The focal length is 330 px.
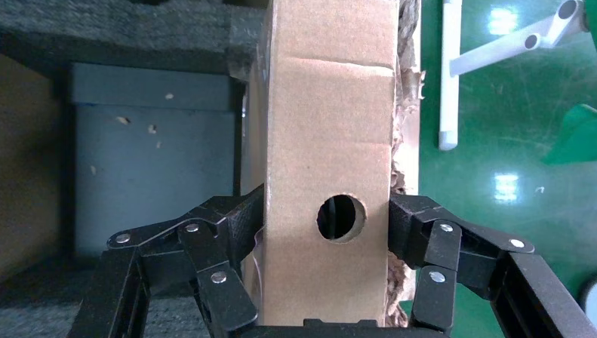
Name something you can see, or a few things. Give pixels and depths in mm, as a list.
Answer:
- black foam [72, 32]: 278 mm

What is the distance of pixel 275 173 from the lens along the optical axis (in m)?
0.12

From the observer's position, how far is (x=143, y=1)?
0.972 feet

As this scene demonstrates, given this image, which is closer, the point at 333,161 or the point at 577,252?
the point at 333,161

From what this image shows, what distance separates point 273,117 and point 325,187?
0.110 ft

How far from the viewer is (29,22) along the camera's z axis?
0.27m

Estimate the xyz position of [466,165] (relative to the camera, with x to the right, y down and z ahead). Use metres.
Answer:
(0.580, -0.012, 1.120)

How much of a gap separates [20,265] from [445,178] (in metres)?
1.10

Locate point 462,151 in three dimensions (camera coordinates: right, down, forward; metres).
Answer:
(0.560, -0.061, 1.111)

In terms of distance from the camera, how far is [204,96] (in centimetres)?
39.3

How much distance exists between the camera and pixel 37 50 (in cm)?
29.9

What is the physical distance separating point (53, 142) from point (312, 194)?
35.3 centimetres

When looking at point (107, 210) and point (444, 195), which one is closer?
point (107, 210)

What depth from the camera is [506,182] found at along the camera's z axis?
3.816 feet

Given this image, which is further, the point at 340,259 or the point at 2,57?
the point at 2,57

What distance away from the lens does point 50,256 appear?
0.35m

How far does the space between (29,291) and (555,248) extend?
5.184 feet

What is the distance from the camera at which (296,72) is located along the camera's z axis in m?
0.13
